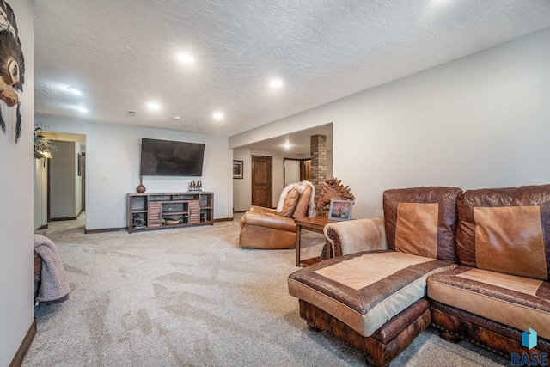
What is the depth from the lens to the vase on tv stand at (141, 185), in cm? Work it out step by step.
Edges: (142, 176), (137, 193)
True size across the line of sight ≈ 38.6 cm
Size in the image = √((142 - 137)² + (193 - 176)²) = 18 px
Focal length ≈ 240 px
Distance = focal length · true size / size in the image = 240 · 38.6 / 18 = 514.7 cm
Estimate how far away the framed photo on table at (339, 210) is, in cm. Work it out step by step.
Edges: (329, 210), (352, 210)
True size across the line of sight ≈ 27.7 cm
Size in the image = 352 - 329 = 23 px
Distance = focal length · true size / size in the image = 240 · 27.7 / 23 = 289.0 cm
